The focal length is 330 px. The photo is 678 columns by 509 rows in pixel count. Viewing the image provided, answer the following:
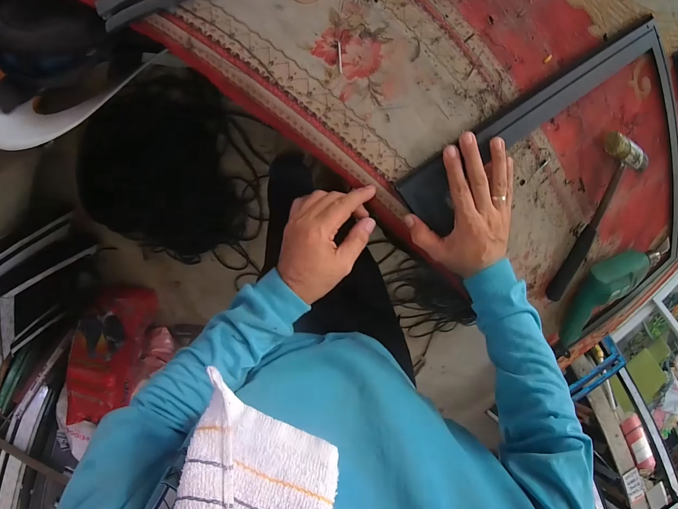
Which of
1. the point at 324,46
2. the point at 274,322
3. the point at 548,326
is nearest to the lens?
the point at 324,46

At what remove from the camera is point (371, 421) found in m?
0.300

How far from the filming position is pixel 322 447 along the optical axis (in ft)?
0.658

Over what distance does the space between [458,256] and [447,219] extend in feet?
0.145

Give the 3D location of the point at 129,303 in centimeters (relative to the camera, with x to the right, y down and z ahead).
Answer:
(-92.4, 21.1, 124.6)

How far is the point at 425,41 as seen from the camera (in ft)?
0.907

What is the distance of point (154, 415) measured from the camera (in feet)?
0.862

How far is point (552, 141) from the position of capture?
34.4cm

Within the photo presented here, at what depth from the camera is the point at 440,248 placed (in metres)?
0.374

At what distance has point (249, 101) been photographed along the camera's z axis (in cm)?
30.7

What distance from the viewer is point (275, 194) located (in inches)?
40.12

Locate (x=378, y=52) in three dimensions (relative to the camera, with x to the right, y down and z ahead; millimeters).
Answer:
(39, -198, 282)

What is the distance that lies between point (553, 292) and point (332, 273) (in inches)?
15.29

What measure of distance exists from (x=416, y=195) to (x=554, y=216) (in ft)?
0.758

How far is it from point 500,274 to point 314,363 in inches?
9.92

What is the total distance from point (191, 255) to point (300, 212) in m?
1.084

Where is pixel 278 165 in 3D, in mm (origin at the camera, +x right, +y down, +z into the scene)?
(-185, -273, 980)

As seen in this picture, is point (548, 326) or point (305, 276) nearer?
point (305, 276)

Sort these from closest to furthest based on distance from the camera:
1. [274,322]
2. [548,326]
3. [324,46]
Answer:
[324,46] < [274,322] < [548,326]

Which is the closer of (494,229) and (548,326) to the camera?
(494,229)

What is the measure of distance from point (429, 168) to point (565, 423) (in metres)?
0.319

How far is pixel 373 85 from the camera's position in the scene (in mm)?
301
